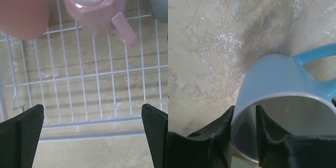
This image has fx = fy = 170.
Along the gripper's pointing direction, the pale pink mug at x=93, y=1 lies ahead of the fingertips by 9.4 centimeters.
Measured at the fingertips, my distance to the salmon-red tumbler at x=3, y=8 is 16.0 centimeters.
